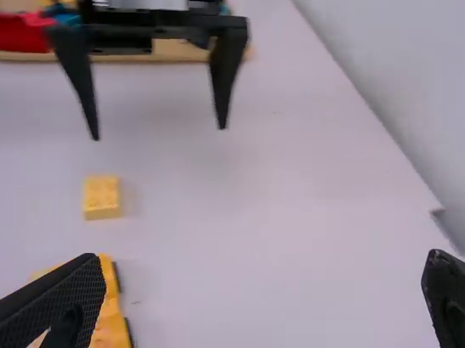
[request] gripper pushed 90 mm where it points... still short of the yellow block at (100, 197)? (yes/no)
[reply] yes
[request] Tell me whether the yellow block at (100, 197) is left or right of the end effector.
[reply] left
